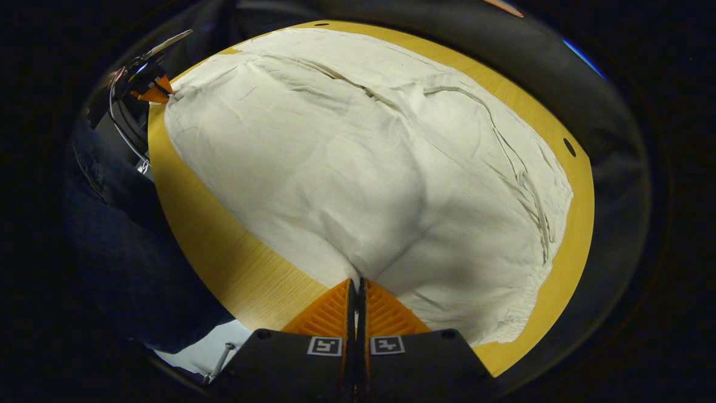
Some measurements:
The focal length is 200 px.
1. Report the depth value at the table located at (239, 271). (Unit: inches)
6.0
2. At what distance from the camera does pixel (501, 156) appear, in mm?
200
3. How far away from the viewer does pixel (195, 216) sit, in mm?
165
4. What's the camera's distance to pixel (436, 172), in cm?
18.5
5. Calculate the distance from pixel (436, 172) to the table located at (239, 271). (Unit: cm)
22.3
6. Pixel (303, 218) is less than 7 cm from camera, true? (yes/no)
No.
